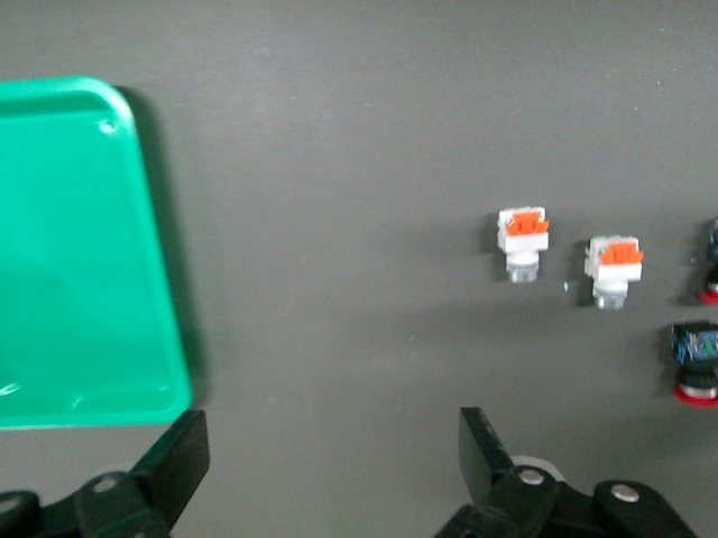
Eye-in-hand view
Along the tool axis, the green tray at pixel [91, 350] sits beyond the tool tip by 28.7 centimetres.
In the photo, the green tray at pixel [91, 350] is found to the left of the gripper.
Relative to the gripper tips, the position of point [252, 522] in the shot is lower.
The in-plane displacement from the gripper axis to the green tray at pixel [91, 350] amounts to 27.6 centimetres left and 4.4 centimetres down.
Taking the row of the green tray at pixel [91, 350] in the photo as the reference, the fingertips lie below it.
